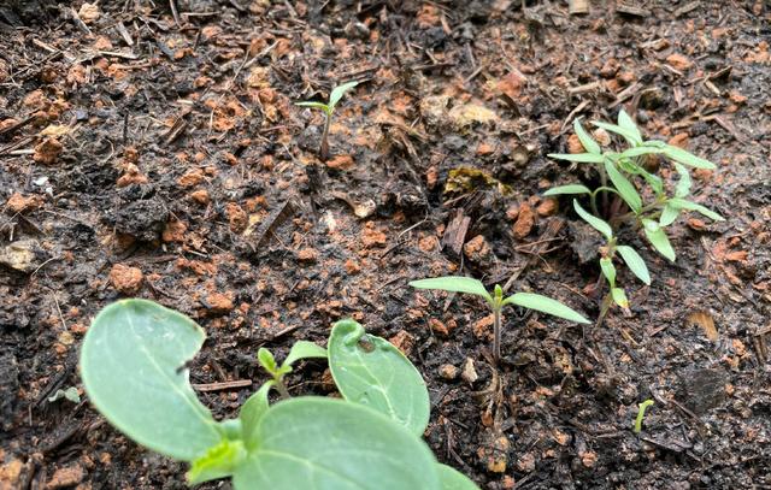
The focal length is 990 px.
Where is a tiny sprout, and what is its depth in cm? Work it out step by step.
Location: (499, 302)
Endpoints: (411, 282), (587, 323)
Apparent span = sqrt((587 - 411)^2 + (323 - 282)^2) = 181 px
Actual span: about 5.0 cm
Distance = focal length * actual span / apparent span = 990 * 5.0 / 181 = 27.3 cm
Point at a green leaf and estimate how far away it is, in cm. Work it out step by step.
Location: (147, 377)
Endpoints: (110, 305), (190, 460)
Apparent span = sqrt((190 - 110)^2 + (460 - 305)^2) = 174 px
Actual span: about 4.0 cm
Distance = focal length * actual span / apparent span = 990 * 4.0 / 174 = 22.8 cm
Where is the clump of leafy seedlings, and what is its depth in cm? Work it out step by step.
Location: (634, 196)
Endpoints: (622, 110), (627, 307)
Apparent span = sqrt((627 - 622)^2 + (307 - 110)^2) = 197 px
Actual span: about 6.3 cm
Distance = focal length * actual span / apparent span = 990 * 6.3 / 197 = 31.7 cm
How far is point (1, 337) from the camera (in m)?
0.271
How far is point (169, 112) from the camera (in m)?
0.327
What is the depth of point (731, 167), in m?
0.344
